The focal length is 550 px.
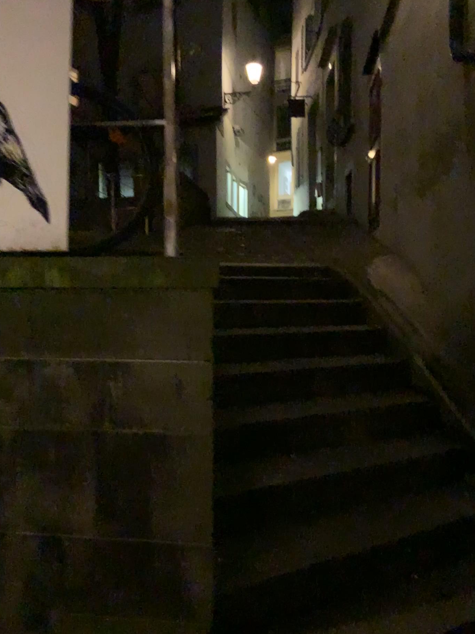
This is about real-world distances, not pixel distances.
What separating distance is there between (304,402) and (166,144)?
1752 millimetres

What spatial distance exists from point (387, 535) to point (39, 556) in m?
1.37

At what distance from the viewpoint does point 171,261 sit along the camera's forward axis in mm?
1760

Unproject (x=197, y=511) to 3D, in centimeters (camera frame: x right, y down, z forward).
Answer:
(-13, 63, 178)

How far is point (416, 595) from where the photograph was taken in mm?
2170

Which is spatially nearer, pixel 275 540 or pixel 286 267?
pixel 275 540

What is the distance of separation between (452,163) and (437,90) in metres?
0.55

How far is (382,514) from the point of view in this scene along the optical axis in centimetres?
249

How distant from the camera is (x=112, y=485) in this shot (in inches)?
71.7

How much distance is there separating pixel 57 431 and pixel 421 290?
9.76 ft

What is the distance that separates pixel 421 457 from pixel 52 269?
2094 millimetres

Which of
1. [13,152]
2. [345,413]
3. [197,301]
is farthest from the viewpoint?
[345,413]

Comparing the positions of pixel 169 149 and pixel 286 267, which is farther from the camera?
pixel 286 267

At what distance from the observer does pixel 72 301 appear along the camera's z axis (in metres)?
1.81

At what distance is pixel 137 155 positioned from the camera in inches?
81.2

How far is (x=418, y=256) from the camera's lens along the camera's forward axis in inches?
160

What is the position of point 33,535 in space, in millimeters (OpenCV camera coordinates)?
(-688, 737, 1871)

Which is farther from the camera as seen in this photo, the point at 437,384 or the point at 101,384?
the point at 437,384

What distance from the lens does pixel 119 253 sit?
1783 millimetres

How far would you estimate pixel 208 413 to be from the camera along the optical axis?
1.78 metres

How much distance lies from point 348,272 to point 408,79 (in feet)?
5.38

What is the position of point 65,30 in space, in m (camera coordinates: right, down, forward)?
(-0.59, -0.98, 1.88)

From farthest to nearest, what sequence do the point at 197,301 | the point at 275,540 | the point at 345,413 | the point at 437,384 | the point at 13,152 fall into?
the point at 437,384 > the point at 345,413 > the point at 275,540 > the point at 13,152 > the point at 197,301
